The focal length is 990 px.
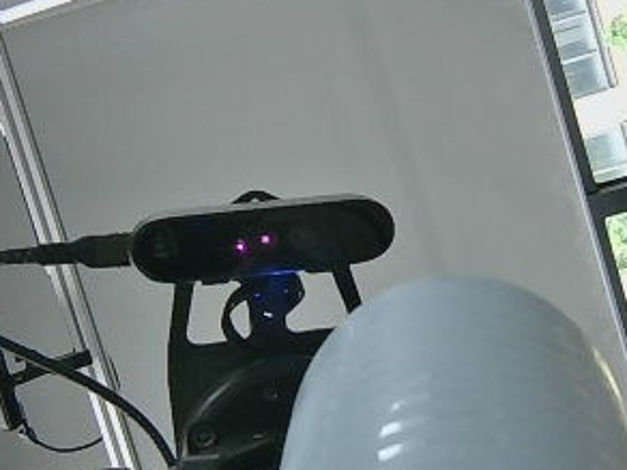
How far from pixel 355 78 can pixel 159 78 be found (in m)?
0.442

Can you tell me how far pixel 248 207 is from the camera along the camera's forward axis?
33.4 cm

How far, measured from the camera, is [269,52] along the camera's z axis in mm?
2249

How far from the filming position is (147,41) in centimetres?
228.4

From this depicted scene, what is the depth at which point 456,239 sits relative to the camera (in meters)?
2.239

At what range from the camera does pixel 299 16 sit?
223.2 cm

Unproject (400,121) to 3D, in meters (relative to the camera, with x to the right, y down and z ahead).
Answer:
(0.196, -0.256, 2.228)

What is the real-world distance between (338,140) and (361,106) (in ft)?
0.307

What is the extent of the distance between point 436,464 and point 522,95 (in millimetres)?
2148

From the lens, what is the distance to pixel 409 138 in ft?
7.314

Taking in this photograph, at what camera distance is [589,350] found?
163mm

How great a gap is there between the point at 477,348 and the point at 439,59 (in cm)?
211.5

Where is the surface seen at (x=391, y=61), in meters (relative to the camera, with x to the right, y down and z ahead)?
(0.176, -0.388, 2.217)

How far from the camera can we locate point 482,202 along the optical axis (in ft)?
7.295

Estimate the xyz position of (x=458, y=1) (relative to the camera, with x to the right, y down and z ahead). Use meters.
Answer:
(0.321, -0.518, 2.188)

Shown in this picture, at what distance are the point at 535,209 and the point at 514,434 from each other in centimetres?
214.2

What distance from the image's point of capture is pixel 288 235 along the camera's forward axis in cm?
33.4

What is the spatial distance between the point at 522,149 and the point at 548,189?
10.9cm
